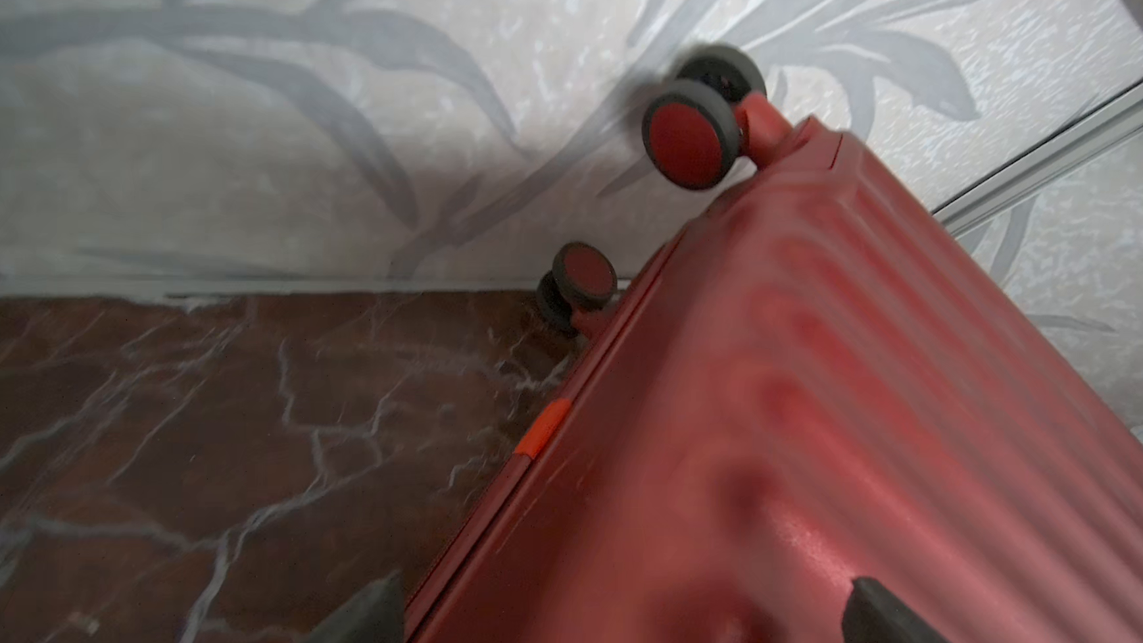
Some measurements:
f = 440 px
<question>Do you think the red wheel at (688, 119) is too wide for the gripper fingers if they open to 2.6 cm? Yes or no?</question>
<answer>Yes.</answer>
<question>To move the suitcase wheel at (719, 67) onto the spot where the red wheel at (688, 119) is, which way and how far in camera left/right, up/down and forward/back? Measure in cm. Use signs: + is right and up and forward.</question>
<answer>[-2.0, -3.5, -1.5]</answer>
